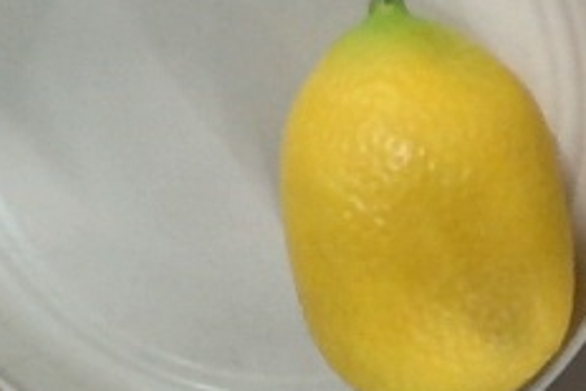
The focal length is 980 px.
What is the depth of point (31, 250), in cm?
26.3
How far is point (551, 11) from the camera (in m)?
0.217
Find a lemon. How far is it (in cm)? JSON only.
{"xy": [420, 187], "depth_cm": 19.0}
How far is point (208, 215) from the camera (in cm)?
25.3
